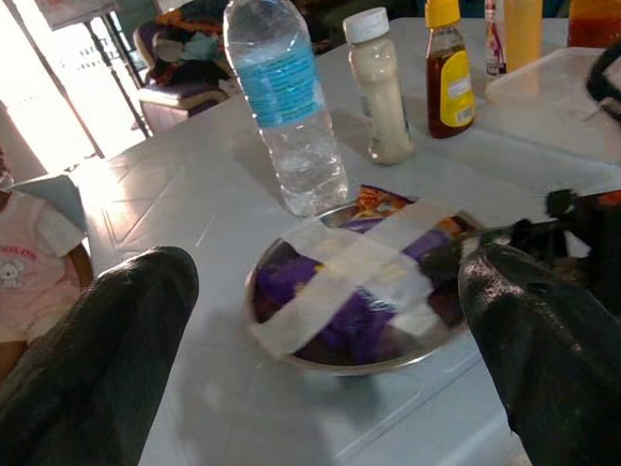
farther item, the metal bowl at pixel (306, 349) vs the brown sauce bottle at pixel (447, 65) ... brown sauce bottle
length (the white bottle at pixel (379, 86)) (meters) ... 0.141
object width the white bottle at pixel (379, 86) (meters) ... 0.036
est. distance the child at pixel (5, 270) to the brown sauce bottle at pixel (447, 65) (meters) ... 1.068
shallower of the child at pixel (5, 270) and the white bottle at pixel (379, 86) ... white bottle
